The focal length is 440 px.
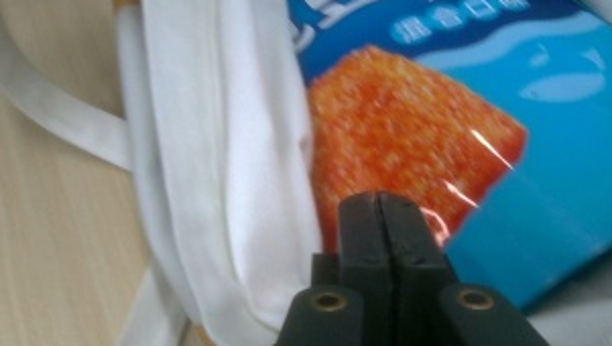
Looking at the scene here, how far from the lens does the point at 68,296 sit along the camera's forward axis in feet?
0.667

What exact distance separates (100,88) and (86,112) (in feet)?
0.085

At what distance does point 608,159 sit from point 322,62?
0.101 m

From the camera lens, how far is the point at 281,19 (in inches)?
6.87

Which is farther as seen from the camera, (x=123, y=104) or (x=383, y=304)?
(x=123, y=104)

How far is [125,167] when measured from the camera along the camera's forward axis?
0.774 feet

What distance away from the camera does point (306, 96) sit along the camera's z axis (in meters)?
0.159

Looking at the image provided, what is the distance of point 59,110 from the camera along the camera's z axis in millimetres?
252

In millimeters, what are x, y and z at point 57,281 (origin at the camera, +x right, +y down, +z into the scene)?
(-114, 50, 207)

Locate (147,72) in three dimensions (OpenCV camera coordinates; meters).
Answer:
(-0.066, -0.042, 0.191)

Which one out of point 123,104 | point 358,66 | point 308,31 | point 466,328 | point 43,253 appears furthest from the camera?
point 123,104

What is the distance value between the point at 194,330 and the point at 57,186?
10.9 centimetres

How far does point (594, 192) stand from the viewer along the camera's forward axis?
0.111 meters

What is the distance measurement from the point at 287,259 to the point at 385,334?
0.053 metres

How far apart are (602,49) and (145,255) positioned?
207mm

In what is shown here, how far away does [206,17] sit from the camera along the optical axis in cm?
16.4

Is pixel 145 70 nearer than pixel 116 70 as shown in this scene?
Yes

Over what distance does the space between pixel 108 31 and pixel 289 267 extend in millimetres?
239

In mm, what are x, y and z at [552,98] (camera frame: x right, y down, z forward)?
(77, -23, 134)

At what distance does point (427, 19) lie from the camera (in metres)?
0.168

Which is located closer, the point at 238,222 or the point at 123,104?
the point at 238,222

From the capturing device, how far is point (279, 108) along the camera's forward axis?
5.86 inches

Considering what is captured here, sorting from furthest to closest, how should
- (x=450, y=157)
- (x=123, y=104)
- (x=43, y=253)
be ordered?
1. (x=123, y=104)
2. (x=43, y=253)
3. (x=450, y=157)
